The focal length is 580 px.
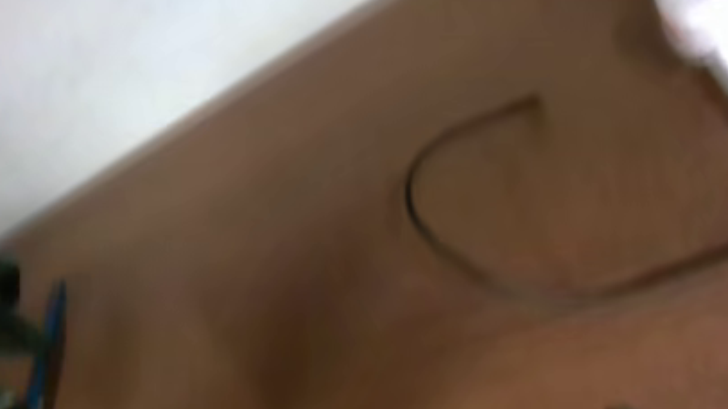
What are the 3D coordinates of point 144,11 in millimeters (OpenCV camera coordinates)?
(-233, -204, 603)

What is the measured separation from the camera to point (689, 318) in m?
0.315

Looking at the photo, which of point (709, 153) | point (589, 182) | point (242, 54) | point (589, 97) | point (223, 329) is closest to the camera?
point (709, 153)

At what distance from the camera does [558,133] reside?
41.9 cm

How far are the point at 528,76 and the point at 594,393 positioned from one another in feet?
0.808

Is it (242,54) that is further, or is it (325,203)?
(242,54)

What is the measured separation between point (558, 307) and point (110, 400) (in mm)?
402

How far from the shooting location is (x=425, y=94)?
51.2 cm

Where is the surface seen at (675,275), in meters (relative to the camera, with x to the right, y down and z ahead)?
(0.169, 0.039, 0.330)

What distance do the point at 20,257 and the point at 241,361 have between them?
48.8cm

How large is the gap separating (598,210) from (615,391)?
11.3 cm

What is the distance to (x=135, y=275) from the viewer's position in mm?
599

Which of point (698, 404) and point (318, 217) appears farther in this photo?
point (318, 217)

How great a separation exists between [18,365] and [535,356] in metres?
0.567

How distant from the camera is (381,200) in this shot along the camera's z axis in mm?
474

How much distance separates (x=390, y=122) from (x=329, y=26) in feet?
0.631

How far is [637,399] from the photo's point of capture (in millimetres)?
308

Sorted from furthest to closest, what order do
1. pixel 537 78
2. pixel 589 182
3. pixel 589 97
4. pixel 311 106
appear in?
pixel 311 106
pixel 537 78
pixel 589 97
pixel 589 182

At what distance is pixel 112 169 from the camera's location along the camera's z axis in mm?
752

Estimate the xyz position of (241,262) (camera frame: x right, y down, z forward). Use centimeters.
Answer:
(-11.2, 5.3, 52.2)

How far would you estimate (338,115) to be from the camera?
561mm

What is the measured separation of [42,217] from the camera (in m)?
0.792

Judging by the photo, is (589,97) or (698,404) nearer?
(698,404)
